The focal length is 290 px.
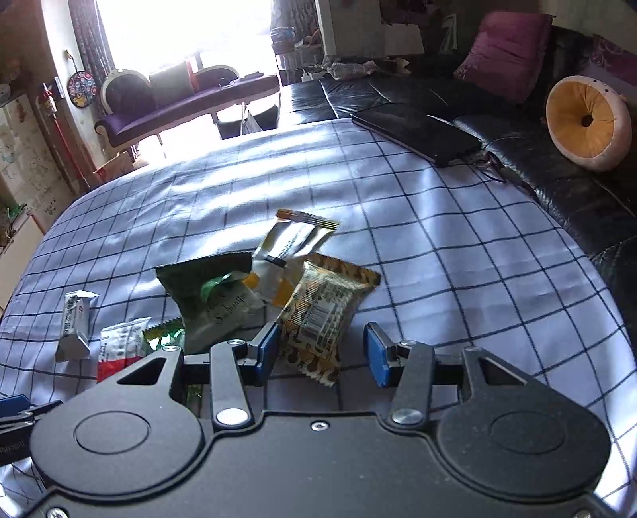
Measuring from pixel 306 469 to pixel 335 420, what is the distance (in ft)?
0.050

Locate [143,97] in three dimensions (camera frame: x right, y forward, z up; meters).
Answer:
(-1.663, 2.094, 1.496)

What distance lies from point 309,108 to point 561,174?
43.69 inches

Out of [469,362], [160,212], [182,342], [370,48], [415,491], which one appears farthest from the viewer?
[370,48]

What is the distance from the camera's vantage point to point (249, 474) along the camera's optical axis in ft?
0.131

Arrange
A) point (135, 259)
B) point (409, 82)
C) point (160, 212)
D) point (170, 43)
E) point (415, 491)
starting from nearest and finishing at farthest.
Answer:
point (415, 491) → point (135, 259) → point (160, 212) → point (409, 82) → point (170, 43)

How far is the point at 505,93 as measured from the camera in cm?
115.2

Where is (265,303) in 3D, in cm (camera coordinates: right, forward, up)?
(-3.8, 19.7, -3.0)

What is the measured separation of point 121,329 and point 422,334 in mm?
213

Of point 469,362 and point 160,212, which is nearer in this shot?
point 469,362

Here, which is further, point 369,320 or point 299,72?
point 299,72

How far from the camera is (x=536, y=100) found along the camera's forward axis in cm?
106.1

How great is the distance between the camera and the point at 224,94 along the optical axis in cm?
209.9

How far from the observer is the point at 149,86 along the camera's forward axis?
2.073m

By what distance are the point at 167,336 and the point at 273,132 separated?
12.22 inches

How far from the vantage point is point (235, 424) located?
5.3 centimetres

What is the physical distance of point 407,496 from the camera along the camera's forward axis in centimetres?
3.5

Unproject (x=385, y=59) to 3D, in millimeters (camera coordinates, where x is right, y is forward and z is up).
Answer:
(403, 1564, 1268)

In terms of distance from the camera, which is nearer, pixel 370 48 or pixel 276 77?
pixel 370 48

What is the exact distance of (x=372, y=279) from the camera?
0.497 feet

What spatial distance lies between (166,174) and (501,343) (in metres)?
0.411

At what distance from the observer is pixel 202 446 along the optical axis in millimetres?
45

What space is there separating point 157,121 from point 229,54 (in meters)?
0.971
